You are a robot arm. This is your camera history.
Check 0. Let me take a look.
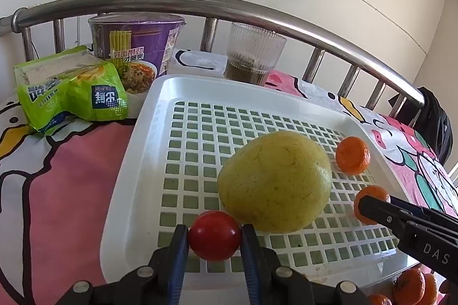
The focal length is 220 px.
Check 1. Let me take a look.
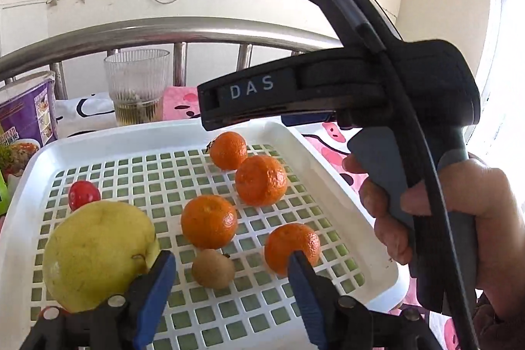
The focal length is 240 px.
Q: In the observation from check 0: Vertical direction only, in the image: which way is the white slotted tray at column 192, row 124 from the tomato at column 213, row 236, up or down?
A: up
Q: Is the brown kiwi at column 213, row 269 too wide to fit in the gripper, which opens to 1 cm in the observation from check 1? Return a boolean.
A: true
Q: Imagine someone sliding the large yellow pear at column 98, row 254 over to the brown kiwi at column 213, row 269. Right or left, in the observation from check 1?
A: right
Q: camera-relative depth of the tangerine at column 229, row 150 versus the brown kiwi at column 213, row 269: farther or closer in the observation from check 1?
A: farther
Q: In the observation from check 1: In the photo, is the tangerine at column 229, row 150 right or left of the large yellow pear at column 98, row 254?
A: right
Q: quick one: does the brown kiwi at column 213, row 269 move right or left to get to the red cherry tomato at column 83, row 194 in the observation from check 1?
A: left
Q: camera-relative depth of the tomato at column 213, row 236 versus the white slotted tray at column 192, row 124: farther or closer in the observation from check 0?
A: closer
